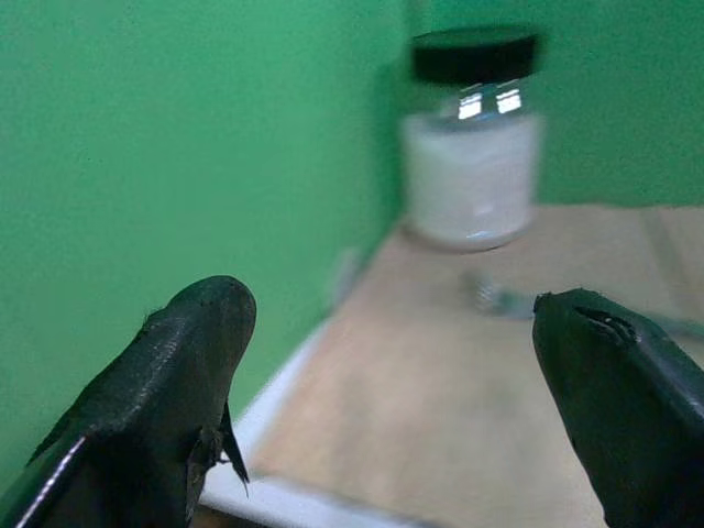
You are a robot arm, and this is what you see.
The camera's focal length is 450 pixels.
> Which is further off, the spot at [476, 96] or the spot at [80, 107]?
the spot at [476, 96]
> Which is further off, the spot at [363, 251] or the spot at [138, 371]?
the spot at [363, 251]
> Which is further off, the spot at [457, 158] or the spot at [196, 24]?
the spot at [457, 158]
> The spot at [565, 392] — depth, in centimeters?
8.6 cm
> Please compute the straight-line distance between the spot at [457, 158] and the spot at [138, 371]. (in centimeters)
30.8 cm
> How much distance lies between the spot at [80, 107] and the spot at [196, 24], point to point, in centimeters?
6.9 cm
